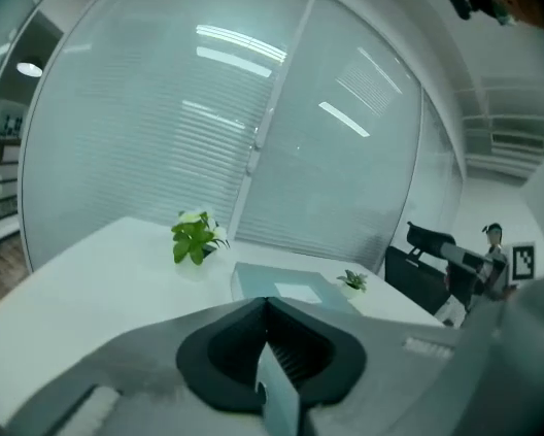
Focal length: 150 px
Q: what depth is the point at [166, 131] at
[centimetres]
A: 41.3 cm
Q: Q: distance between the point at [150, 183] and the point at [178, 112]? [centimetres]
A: 26.3 cm
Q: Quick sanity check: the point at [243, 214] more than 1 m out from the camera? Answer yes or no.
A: no
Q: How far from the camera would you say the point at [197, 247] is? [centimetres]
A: 24.1 cm
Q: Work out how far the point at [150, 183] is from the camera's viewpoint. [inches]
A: 17.2 in
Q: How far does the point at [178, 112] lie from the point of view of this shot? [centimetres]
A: 41.0 cm
